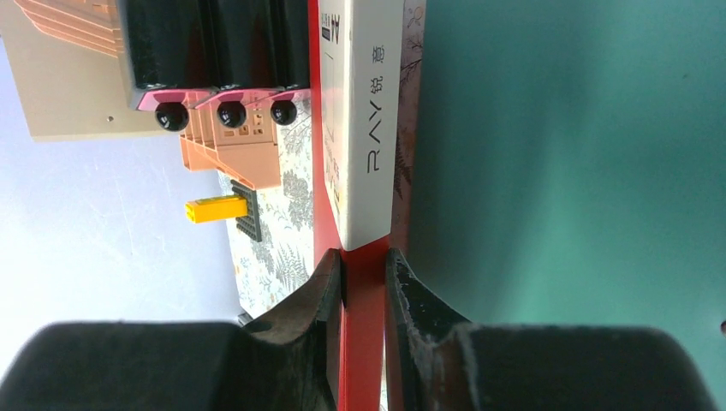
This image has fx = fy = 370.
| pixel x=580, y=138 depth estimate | 7.5 inches |
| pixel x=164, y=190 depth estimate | 35.5 inches |
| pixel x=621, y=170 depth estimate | 6.9 inches |
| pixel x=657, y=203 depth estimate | 6.5 inches |
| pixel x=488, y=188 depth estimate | 9.6 inches |
